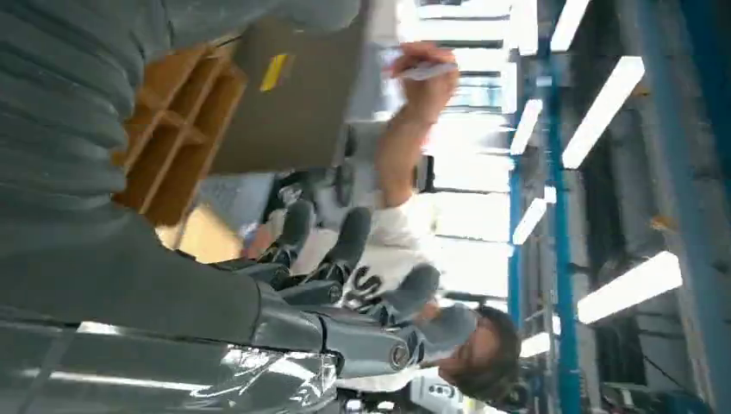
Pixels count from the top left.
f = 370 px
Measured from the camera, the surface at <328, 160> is 463 millimetres away.
